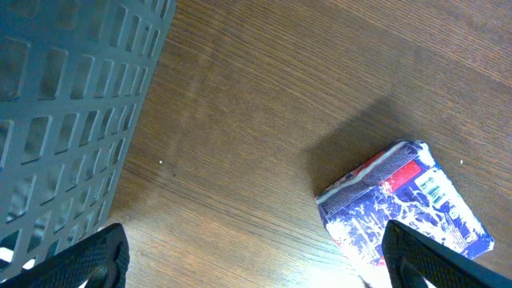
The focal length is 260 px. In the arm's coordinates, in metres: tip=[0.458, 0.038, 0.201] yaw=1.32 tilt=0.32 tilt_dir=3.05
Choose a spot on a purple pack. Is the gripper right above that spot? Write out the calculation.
Purple pack: pixel (398, 188)
Spot straight below the gripper: (266, 149)
Error right in the image: about 0.126 m
Error up in the image: about -0.027 m
Image right, in the arm's axes = (cos(yaw), sin(yaw)) = (cos(1.32), sin(1.32)) = (0.248, 0.969)
Image up, in the arm's axes = (-sin(yaw), cos(yaw)) = (-0.969, 0.248)
Move = error right * image right + error up * image up = 0.126 * (0.248, 0.969) + (-0.027) * (-0.969, 0.248) = (0.057, 0.115) m
Target = tip + move = (0.458, 0.038) + (0.057, 0.115) = (0.515, 0.153) m
Distance to move = sqrt(0.057^2 + 0.115^2) = 0.128 m
Lined up (within 0.02 m)? 0.128 >= 0.02, so no
